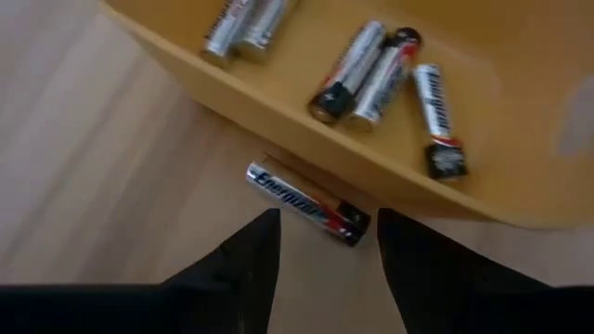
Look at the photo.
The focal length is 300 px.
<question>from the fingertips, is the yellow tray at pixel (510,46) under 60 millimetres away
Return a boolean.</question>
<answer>False</answer>
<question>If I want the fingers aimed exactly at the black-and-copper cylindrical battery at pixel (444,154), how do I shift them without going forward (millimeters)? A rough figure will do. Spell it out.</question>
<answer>Right: forty-seven millimetres and up: twenty millimetres</answer>
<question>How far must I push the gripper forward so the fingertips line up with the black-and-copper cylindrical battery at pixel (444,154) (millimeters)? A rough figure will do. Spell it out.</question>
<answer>Eighteen millimetres</answer>
